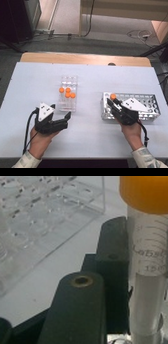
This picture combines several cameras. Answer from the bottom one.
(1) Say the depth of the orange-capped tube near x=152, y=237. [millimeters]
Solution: about 78 millimeters
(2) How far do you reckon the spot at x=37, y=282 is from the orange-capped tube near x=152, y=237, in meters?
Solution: about 0.190 meters
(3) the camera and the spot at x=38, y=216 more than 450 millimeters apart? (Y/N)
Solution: N
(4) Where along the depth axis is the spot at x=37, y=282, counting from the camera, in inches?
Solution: about 10.1 inches
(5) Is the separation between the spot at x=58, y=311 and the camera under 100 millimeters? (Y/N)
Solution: Y
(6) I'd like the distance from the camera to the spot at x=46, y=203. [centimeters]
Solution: about 26.7 centimeters
